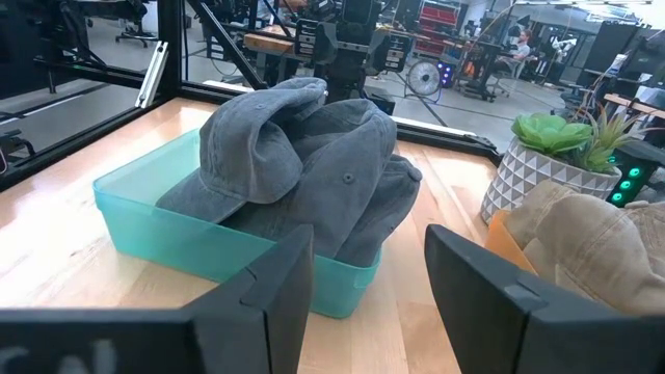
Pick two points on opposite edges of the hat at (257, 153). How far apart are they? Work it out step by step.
Actual size: about 8.7 cm
Opposite edges: (206, 122), (298, 178)
Size in the image = sqrt((298 - 206)^2 + (178 - 122)^2) = 108 px
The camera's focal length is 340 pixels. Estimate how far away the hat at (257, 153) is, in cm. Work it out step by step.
Distance from the camera = focal length * actual size / size in the image = 340 * 8.7 / 108 = 27.4 cm
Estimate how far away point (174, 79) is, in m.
0.744
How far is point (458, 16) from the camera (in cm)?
425.9
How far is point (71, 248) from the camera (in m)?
0.330
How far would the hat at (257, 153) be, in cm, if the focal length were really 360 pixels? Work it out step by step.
Distance from the camera = focal length * actual size / size in the image = 360 * 8.7 / 108 = 29.0 cm
